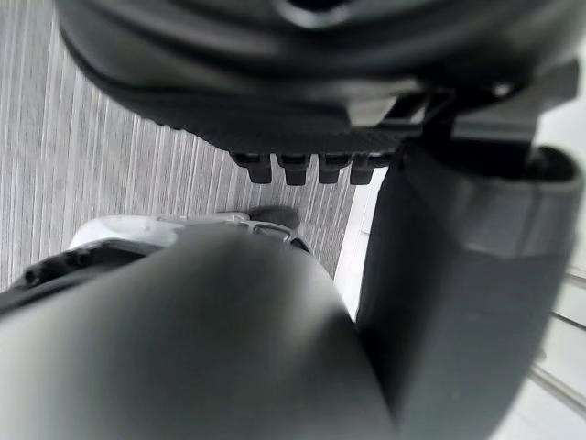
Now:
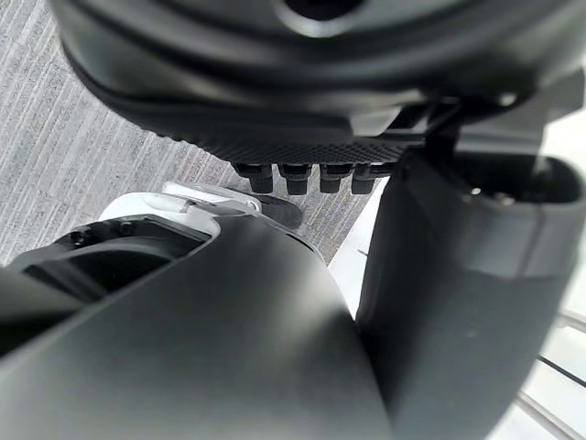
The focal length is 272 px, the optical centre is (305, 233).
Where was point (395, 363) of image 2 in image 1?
on the gripper
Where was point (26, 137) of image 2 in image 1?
[22, 233]
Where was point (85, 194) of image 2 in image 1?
hidden
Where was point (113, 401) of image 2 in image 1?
out of view
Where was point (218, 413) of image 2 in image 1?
out of view
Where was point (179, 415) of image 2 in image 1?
out of view
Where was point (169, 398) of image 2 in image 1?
out of view
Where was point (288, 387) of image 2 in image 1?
out of view
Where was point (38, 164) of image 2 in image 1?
[41, 253]
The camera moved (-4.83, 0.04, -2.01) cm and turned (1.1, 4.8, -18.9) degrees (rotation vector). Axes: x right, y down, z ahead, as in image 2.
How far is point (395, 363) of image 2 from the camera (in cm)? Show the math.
Match in image 1: it moves with the camera, so can't triangulate
Depth by eye ≈ 6.3 cm
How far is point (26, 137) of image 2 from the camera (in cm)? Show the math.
Match in image 1: (22, 233)
Lens distortion: small
With the camera's turn undone = (22, 233) rotated by (-1.1, -4.8, 18.9) degrees = (-12, 134)
Parallax in x = -12 − 26 = -38 px
Pixels from centre = -12 − 305 = -317 px
Depth = (focal length × move right − pixels from centre × move ahead) / parallax = (272 × (-4.83) − (-317) × (-2.01)) / (-38) = (-1313.76 − 637.17) / (-38) = -1950.93 / (-38) = 51.3 cm
